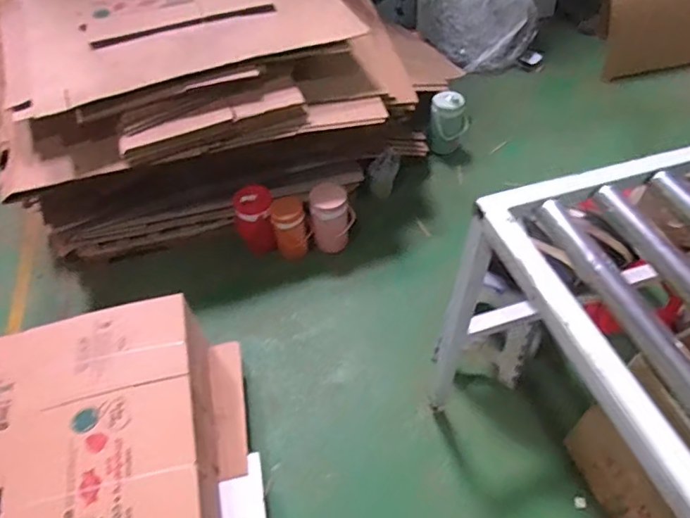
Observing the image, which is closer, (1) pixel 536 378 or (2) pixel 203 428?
(2) pixel 203 428

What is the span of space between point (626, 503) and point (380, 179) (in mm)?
1319

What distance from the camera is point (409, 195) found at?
2.096 m

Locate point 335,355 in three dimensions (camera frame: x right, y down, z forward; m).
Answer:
(-0.031, 0.312, 1.657)

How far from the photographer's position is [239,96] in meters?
1.594

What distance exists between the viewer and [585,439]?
1.332m

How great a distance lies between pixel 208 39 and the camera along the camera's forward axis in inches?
67.21

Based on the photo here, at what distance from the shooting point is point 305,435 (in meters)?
1.506

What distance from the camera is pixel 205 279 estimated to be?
1934 millimetres

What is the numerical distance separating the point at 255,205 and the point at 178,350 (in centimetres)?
67.6

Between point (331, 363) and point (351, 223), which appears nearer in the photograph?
point (331, 363)

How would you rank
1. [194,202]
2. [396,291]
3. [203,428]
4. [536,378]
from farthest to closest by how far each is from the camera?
[194,202] → [396,291] → [536,378] → [203,428]

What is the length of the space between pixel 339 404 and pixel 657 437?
1027 millimetres

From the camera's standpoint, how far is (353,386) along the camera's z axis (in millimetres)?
1579

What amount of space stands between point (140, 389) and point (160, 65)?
105.5 cm

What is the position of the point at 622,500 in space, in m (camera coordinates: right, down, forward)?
(0.669, 0.584, 1.232)

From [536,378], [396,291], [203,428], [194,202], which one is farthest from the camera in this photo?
[194,202]

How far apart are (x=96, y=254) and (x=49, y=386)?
2.448ft

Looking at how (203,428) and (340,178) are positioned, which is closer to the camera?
(203,428)

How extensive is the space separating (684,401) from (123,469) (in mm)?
1075

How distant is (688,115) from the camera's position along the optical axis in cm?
230.1

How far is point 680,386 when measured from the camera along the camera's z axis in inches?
28.38

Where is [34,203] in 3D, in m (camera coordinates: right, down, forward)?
(-1.084, -0.195, 1.777)
